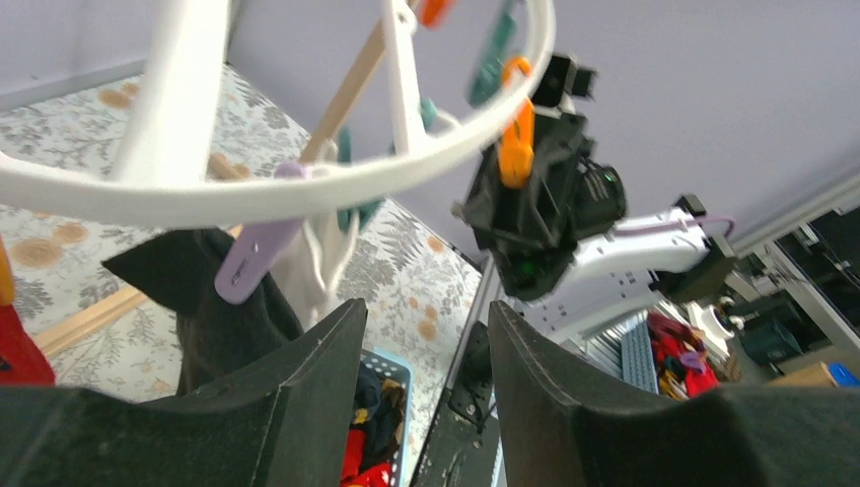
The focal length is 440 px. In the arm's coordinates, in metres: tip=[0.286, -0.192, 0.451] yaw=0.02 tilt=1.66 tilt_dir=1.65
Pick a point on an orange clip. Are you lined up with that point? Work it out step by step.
Orange clip: pixel (514, 166)
Where the gripper would land if lowered straight down: below the picture
Error right in the picture ≈ 0.052 m
Error up in the picture ≈ 0.116 m
Picture right, in the arm's axes = (cos(yaw), sin(yaw)) = (cos(0.02), sin(0.02)) = (1.000, 0.020)
Picture up, in the arm's axes = (-sin(yaw), cos(yaw)) = (-0.020, 1.000)
Move = error right · picture right + error up · picture up = 0.052 · (1.000, 0.020) + 0.116 · (-0.020, 1.000) = (0.050, 0.117) m
New position = tip + move = (0.286, -0.192) + (0.050, 0.117) = (0.336, -0.075) m
Distance to move = √(0.050² + 0.117²) = 0.127 m
Lined up (within 0.02 m)? 0.127 ≥ 0.02, so no
